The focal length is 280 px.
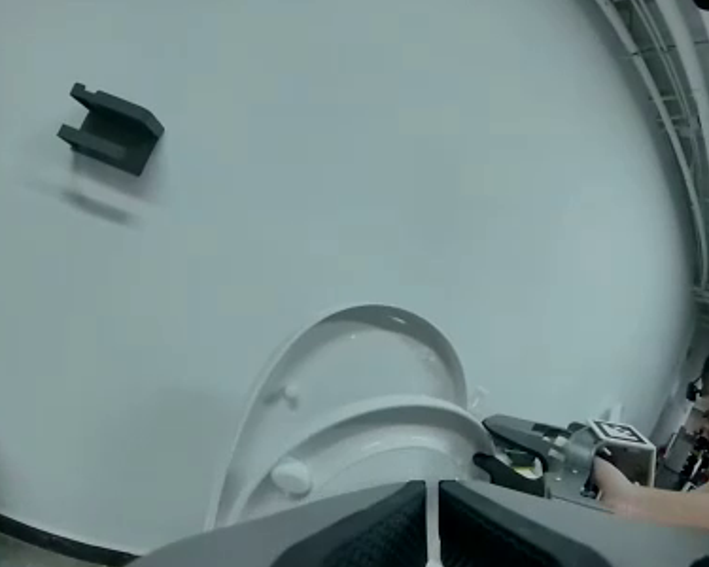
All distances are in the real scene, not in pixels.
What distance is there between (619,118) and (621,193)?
353 millimetres

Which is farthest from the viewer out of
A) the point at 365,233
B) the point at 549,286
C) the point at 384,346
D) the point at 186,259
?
the point at 549,286

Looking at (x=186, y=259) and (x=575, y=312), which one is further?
(x=575, y=312)

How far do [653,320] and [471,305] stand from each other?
167.7 centimetres

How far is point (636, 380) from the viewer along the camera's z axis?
125.7 cm

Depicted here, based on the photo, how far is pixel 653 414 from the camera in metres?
1.607

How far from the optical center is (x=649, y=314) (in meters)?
1.188

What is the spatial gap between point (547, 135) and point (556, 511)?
1046 mm

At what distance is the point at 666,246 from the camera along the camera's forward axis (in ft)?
3.886

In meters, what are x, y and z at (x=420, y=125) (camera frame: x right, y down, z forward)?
(0.137, -0.374, 0.639)

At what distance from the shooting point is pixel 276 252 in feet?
1.923

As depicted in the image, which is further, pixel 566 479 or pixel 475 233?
pixel 475 233

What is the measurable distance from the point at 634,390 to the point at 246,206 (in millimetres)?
2374

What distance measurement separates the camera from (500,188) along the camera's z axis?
724mm

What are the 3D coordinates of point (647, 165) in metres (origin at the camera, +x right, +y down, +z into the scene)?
(1.453, -0.733, 1.003)

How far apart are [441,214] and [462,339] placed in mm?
344

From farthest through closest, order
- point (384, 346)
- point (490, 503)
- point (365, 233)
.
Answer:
point (365, 233) → point (384, 346) → point (490, 503)

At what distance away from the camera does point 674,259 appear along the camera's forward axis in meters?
1.258

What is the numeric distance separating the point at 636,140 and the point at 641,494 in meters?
1.646

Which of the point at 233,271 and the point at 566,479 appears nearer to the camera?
the point at 566,479

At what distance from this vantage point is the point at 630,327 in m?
1.103

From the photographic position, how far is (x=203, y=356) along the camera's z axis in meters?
0.561

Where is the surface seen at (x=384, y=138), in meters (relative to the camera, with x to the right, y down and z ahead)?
(0.055, -0.320, 0.620)
